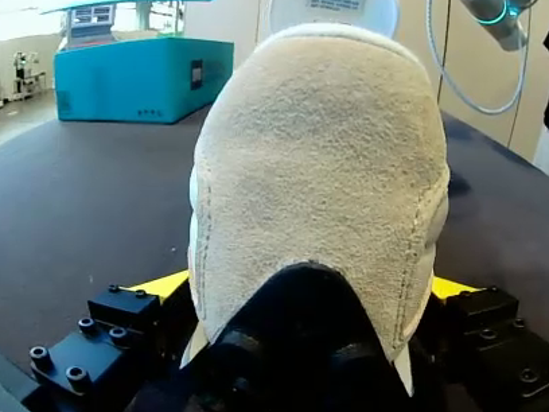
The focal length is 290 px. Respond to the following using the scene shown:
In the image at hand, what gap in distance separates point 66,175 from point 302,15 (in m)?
0.287

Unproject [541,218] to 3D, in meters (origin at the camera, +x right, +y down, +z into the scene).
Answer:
(0.281, 0.027, 0.204)

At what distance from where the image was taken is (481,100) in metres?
1.715

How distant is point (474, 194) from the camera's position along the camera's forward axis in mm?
253

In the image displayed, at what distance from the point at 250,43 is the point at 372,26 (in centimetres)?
250.4

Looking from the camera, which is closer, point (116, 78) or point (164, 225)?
point (164, 225)

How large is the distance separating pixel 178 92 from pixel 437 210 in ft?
1.500

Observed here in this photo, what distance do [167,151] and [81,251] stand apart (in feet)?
0.623

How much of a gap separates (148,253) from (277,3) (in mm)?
167

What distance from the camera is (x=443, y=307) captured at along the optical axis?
71 millimetres

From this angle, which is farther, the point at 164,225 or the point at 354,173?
the point at 164,225

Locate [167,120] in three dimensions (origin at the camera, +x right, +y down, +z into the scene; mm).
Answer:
(-176, -132, 424)

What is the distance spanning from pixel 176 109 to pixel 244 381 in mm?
456

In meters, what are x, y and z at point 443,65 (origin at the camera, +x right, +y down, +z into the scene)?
(1.282, -1.048, 1.696)

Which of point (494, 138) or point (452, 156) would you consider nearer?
point (452, 156)

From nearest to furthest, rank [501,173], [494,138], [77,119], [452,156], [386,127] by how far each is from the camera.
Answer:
1. [386,127]
2. [501,173]
3. [452,156]
4. [77,119]
5. [494,138]

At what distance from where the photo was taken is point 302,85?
2.21 inches

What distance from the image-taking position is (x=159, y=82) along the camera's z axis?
392 mm

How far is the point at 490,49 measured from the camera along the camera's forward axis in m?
1.484

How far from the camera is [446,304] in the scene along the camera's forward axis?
71mm

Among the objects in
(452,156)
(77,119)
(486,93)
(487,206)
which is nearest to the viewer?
(487,206)

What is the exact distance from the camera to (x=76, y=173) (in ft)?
0.855

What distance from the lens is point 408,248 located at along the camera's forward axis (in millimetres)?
59
